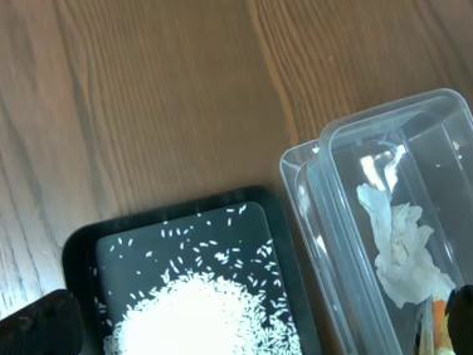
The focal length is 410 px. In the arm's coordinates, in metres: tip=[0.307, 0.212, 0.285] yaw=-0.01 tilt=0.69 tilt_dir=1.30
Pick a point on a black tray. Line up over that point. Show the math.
Black tray: at (87, 258)
Spot straight below the gripper: (195, 265)
Offset right in the picture ≈ -0.096 m
Offset up in the picture ≈ 0.005 m
Picture right, in the arm's axes = (cos(yaw), sin(yaw)) = (cos(-0.01), sin(-0.01)) = (1.000, -0.010)
Picture up, in the arm's axes = (-sin(yaw), cos(yaw)) = (0.010, 1.000)
Move = offset right × picture right + offset up × picture up = -0.096 × (1.000, -0.010) + 0.005 × (0.010, 1.000) = (-0.096, 0.006) m
Target = tip + move = (0.307, 0.212) + (-0.096, 0.006) = (0.211, 0.218) m
Distance to move = √((-0.096)² + 0.006²) = 0.096 m
Lined up before moving (within 0.02 m)? 0.096 ≥ 0.02, so no
